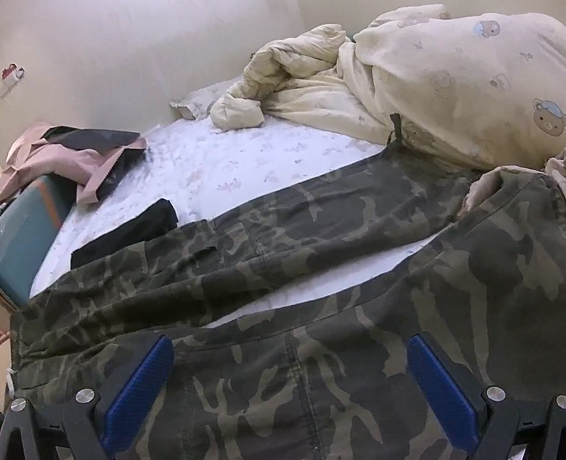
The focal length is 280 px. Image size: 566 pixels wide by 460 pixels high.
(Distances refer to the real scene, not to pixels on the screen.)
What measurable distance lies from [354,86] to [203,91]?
0.998 m

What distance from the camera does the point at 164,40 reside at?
1204 mm

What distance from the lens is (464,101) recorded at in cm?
34.4

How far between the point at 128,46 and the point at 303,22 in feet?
3.435

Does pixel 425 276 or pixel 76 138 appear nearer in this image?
pixel 425 276

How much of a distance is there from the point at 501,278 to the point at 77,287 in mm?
667

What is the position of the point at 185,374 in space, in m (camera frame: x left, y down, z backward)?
(0.118, 0.169, -0.291)

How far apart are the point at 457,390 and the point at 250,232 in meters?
0.422

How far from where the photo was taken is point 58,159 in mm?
762

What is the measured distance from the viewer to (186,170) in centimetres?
77.2

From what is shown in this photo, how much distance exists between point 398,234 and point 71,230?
2.942 ft

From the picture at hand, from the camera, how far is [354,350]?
261 mm

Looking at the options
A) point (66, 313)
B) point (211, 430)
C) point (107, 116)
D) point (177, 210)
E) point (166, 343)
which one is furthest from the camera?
point (107, 116)

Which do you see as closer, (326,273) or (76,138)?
(326,273)

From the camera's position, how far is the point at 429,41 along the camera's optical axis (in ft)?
1.213

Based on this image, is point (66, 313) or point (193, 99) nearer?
point (66, 313)

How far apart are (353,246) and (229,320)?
18.6 cm

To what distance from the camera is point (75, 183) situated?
35.18 inches

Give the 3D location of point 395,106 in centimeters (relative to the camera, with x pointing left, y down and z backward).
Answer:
(-21.1, -24.0, -47.4)

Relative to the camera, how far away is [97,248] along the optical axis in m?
0.501

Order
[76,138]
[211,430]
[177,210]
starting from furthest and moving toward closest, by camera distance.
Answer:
[76,138] > [177,210] > [211,430]

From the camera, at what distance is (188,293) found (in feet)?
1.182

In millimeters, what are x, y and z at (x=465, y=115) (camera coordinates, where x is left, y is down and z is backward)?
(-284, -189, -351)
